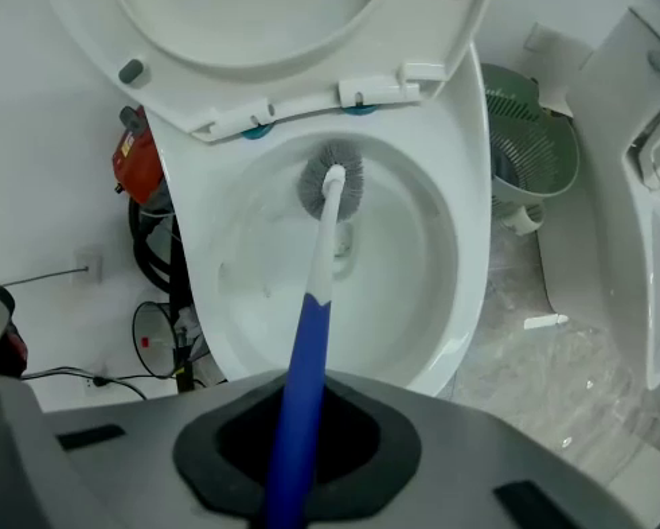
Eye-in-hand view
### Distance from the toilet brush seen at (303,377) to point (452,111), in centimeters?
29.4 cm

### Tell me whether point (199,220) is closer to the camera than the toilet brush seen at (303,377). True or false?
false

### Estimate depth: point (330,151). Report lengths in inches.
9.8 in

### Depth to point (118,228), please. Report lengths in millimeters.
451 mm

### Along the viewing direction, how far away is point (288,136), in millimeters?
241 mm

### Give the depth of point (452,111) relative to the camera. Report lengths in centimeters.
18.9 cm

